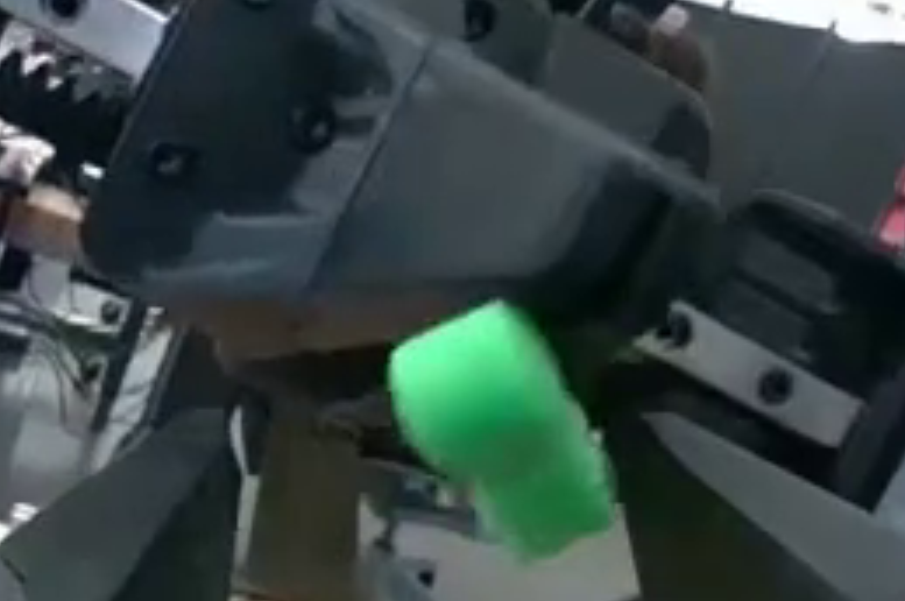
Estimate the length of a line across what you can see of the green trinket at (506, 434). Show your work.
Real span ~ 1.3 cm
Edge pixels: (439, 471), (574, 398)
Span in pixels = sqrt((574 - 439)**2 + (471 - 398)**2) = 153 px
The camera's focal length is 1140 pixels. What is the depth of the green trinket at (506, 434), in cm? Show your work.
Depth = focal length * real span / span in pixels = 1140 * 1.3 / 153 = 9.7 cm
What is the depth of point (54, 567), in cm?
7.2
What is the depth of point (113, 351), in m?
2.948
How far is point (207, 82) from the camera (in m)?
0.145
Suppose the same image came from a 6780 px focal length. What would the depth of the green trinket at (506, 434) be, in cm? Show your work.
Depth = focal length * real span / span in pixels = 6780 * 1.3 / 153 = 57.6 cm
